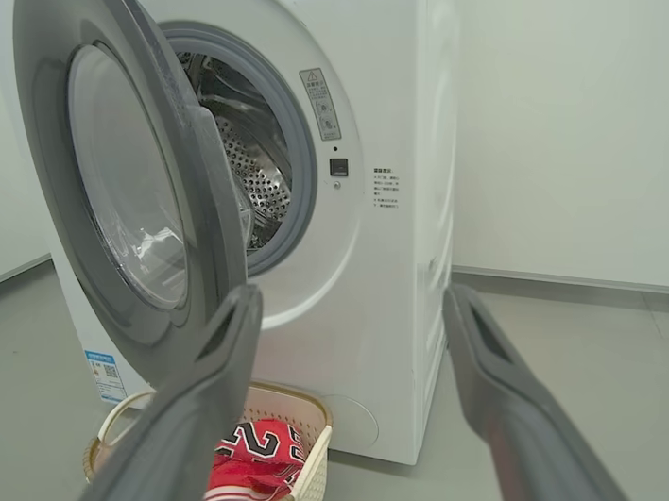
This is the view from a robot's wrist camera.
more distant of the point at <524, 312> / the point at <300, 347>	the point at <524, 312>
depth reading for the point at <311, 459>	0.54 metres
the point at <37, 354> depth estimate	1.16 metres
